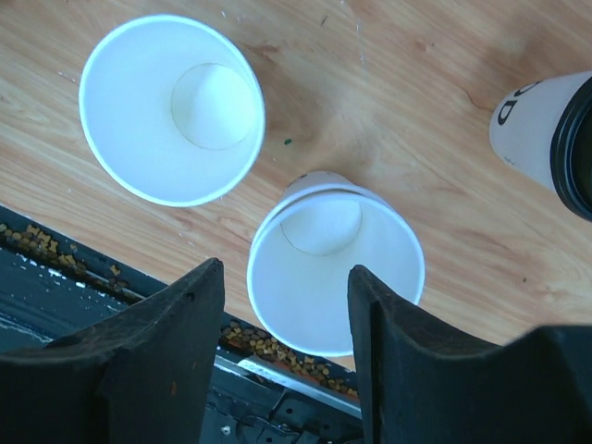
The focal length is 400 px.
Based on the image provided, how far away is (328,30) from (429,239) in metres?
0.18

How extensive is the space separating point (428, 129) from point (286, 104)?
109 millimetres

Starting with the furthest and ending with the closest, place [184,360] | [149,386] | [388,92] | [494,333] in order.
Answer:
[494,333]
[388,92]
[184,360]
[149,386]

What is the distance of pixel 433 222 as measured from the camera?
0.32 meters

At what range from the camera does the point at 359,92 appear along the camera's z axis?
29.1cm

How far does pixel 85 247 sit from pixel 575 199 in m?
0.36

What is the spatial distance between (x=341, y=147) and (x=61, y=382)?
27.2cm

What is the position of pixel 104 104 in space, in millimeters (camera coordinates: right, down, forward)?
(-93, -57, 193)

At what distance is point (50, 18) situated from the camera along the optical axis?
274 millimetres

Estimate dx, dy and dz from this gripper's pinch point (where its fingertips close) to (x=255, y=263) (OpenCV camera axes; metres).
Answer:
(-0.015, 0.003, 0.046)

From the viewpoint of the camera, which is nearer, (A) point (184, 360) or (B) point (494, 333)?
(A) point (184, 360)

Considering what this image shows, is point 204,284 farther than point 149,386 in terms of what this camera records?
Yes

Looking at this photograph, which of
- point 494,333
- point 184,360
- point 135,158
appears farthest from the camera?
point 494,333

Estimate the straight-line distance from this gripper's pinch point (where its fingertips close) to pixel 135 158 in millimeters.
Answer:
106

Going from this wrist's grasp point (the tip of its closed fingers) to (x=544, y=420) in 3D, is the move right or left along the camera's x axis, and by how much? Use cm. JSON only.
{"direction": "right", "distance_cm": 2.4}

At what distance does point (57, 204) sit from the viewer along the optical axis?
0.32 meters

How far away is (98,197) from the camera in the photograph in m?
0.31

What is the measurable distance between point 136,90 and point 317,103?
0.13 m

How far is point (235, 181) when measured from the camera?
0.20m

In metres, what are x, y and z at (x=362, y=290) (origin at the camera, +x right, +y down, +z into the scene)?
(0.018, 0.019, 0.109)

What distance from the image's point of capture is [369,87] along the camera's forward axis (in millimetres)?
290

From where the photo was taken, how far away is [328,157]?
12.02 inches

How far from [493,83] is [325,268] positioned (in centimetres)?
18.5

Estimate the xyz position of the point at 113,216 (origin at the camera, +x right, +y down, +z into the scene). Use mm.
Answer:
(-147, -4, 319)

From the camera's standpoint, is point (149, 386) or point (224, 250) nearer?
point (149, 386)

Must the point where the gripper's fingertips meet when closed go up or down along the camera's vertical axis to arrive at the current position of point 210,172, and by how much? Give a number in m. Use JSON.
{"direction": "up", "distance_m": 0.044}

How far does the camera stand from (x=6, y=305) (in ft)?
1.12
